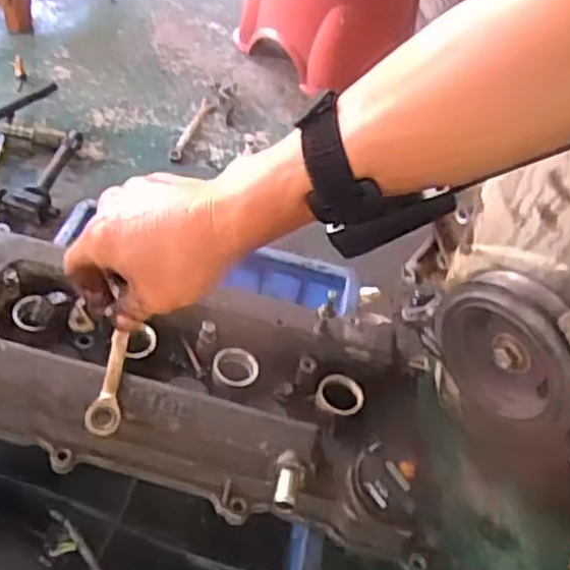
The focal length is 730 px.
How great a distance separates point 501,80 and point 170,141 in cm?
78.6

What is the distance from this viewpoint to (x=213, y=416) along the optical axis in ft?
1.856

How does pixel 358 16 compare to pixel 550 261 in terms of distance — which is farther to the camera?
pixel 358 16

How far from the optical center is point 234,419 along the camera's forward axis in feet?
1.853

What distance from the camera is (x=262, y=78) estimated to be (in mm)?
1130

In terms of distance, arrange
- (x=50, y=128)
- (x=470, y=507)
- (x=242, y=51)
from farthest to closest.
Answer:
(x=242, y=51) → (x=50, y=128) → (x=470, y=507)

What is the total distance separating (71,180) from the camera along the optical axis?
935mm

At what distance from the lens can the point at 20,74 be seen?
101.7 centimetres

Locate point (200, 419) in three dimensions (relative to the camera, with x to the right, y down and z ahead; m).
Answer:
(-0.067, 0.102, 0.565)

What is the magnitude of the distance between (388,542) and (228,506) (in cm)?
12.0

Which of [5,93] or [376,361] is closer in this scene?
[376,361]

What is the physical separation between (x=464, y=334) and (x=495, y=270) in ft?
0.202

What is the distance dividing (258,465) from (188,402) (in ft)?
0.229

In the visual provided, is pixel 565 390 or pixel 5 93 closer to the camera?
pixel 565 390

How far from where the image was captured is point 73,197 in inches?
36.89

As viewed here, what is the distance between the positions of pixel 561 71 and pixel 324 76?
0.880 m

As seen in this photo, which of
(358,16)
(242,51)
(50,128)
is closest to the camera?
(50,128)

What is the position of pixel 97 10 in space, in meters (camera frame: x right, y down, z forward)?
(-0.327, -0.479, 1.200)

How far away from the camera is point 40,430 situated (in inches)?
22.52

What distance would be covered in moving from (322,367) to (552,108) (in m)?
0.354

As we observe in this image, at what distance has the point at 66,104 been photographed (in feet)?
3.267

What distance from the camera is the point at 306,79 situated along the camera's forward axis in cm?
113.7

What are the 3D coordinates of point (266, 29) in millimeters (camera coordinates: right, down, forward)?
(-30, -398, 1100)
